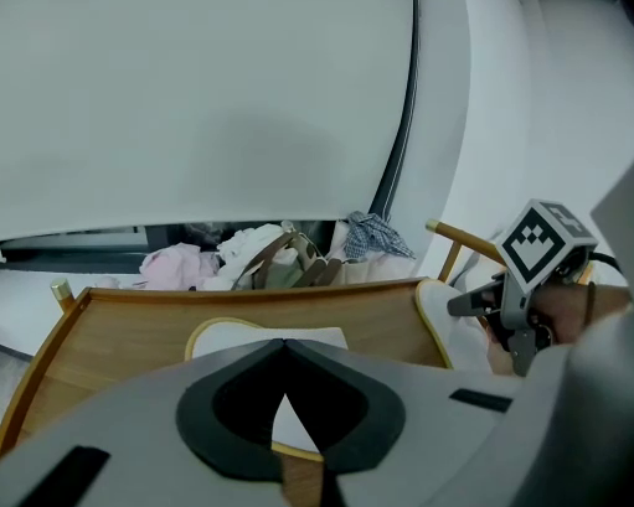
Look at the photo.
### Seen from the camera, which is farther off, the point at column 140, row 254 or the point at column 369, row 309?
point at column 140, row 254

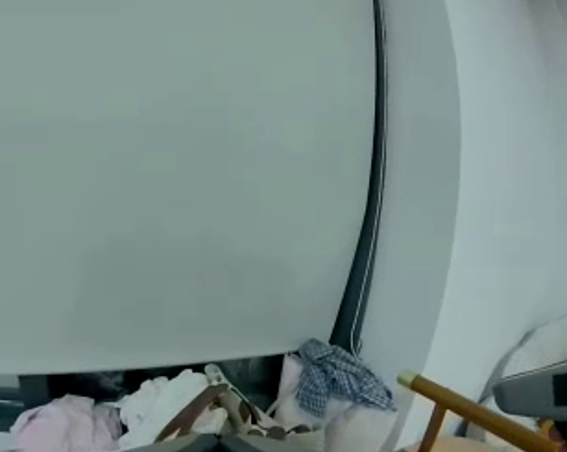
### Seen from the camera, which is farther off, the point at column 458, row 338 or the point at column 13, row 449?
point at column 458, row 338

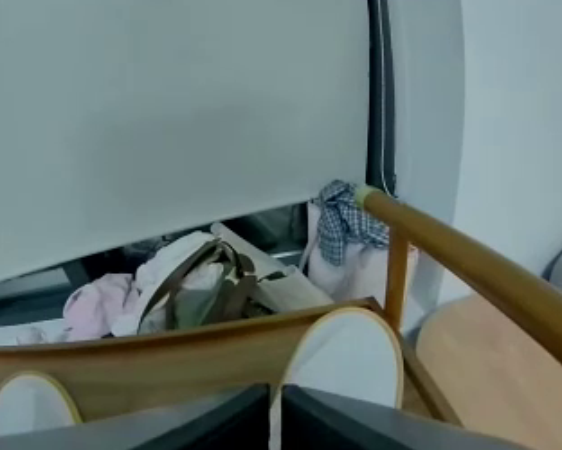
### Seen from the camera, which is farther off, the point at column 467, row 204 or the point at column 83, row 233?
point at column 83, row 233

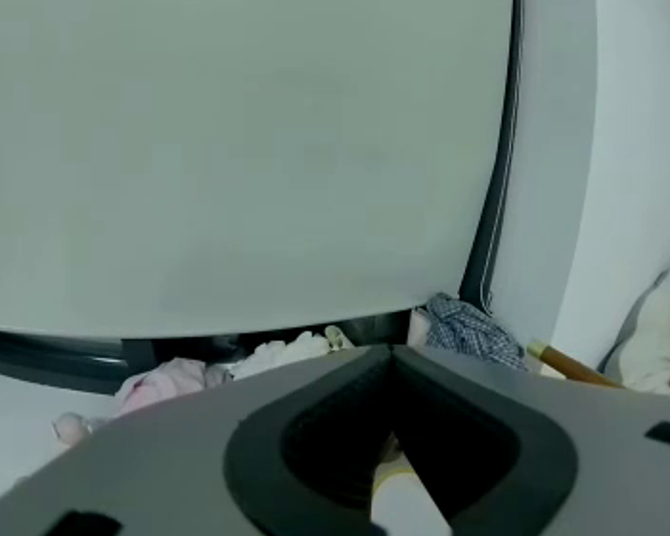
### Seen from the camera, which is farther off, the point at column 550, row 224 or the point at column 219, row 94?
point at column 550, row 224

